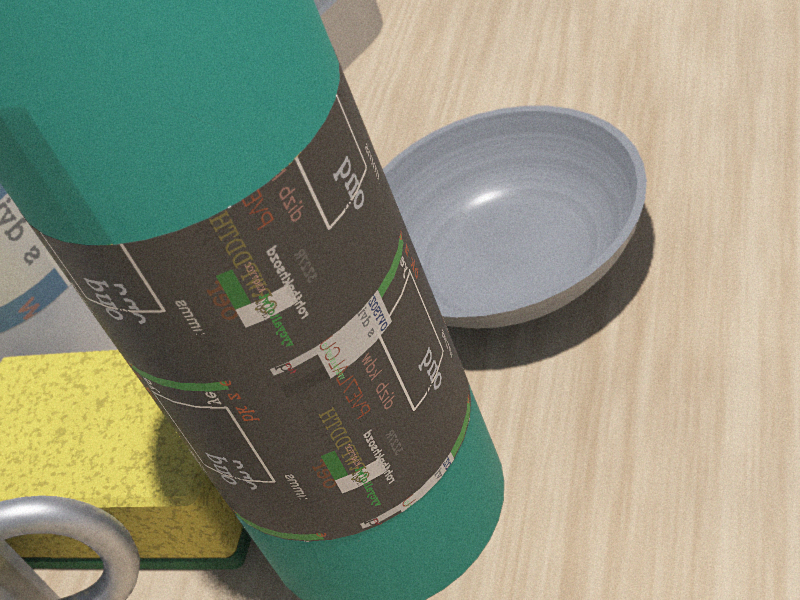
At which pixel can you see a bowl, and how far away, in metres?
(517, 210), 0.425 metres

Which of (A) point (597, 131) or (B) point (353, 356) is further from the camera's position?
(A) point (597, 131)

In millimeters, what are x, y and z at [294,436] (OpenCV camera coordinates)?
(-25, 32, 275)

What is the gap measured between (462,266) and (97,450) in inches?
5.47

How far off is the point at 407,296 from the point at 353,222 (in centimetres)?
3.2

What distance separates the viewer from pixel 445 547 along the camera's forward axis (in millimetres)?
323

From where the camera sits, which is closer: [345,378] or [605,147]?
[345,378]

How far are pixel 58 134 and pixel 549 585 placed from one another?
0.18m

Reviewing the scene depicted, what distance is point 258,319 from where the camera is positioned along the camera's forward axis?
249 mm

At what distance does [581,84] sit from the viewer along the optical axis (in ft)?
1.54

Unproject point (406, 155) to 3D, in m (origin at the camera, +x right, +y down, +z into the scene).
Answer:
(0.002, -0.052, 0.426)

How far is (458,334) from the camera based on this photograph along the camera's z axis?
1.305ft

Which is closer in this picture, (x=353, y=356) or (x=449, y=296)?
(x=353, y=356)

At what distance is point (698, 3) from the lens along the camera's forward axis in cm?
48.4

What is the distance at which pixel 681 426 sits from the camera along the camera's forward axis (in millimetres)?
346

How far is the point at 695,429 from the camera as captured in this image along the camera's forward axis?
34.4cm

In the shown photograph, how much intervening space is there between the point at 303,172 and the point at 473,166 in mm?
202

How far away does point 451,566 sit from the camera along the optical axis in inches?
12.95
